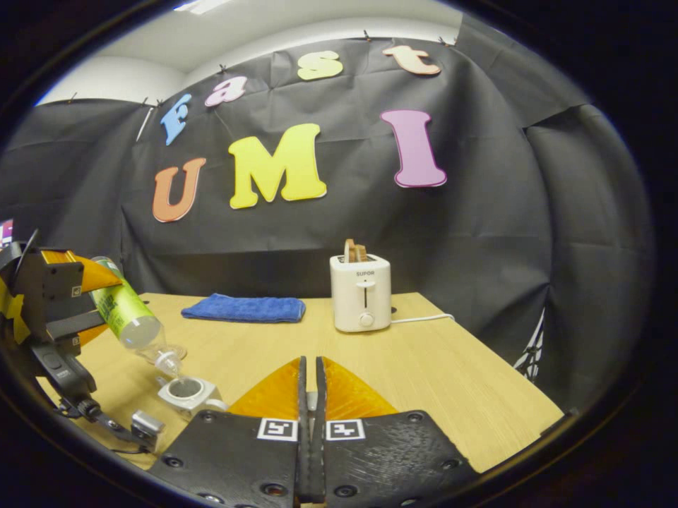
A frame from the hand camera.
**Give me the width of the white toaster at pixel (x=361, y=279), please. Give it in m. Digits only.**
0.128

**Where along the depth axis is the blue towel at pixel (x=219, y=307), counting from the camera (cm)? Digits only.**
66.8

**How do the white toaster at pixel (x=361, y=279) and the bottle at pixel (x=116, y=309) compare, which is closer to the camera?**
bottle

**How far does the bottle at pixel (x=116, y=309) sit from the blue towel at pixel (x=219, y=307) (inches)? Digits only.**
19.1

